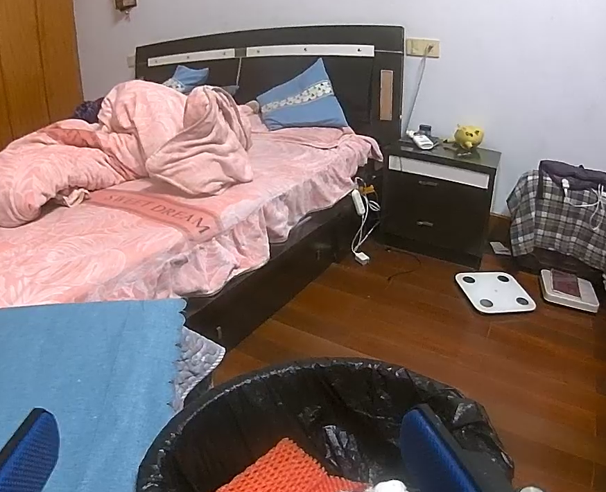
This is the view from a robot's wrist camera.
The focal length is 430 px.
distance from the surface at (419, 306) to the black liner at (174, 447) is roughly 132.9 cm
The surface at (290, 123) appears at a camera distance of 204.8 cm.
Comparing the blue cloth-covered table at (35, 364) and the black liner at (174, 447), the more distant object is the blue cloth-covered table.
